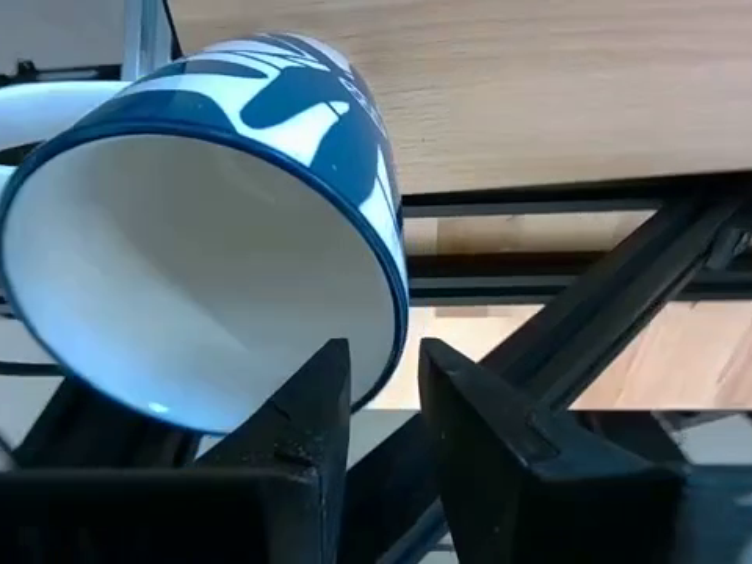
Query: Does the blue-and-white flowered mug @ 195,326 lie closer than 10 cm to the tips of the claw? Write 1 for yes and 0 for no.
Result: 1
